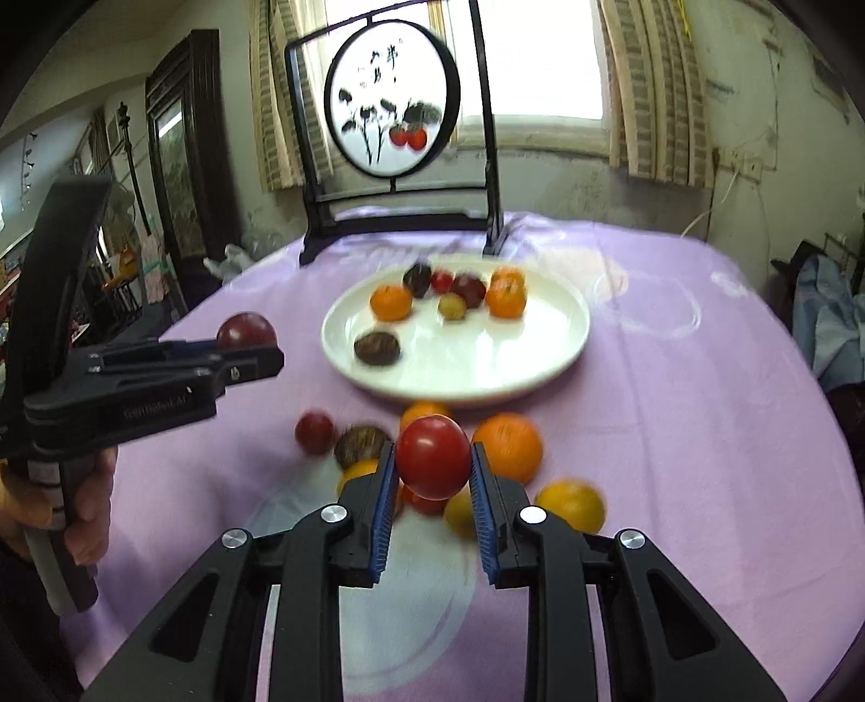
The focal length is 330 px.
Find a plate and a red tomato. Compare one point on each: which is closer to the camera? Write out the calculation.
Plate: pixel (541, 346), depth ≈ 29.6 cm
Red tomato: pixel (434, 457), depth ≈ 10.3 cm
Comparison: 10.3 < 29.6
Answer: red tomato
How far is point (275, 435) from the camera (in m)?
0.256
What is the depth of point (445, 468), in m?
0.103
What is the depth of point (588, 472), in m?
0.199
